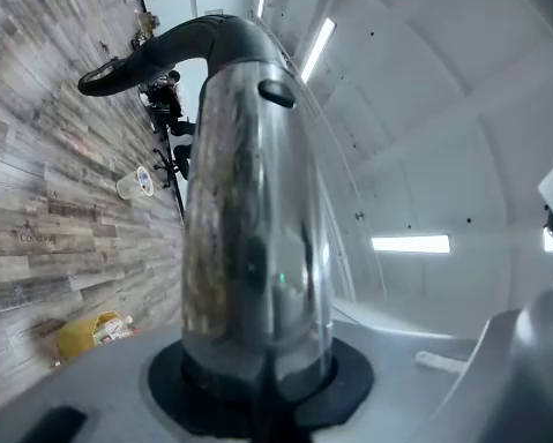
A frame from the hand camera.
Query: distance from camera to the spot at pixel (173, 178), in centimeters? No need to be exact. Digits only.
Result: 299
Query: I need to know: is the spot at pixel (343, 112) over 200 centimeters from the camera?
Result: Yes
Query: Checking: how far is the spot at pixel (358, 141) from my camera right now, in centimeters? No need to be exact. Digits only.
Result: 336
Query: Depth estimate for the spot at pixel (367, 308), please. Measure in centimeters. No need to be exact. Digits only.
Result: 294
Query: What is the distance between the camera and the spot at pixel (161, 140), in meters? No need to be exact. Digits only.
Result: 2.87
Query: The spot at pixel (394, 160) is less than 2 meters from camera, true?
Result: No
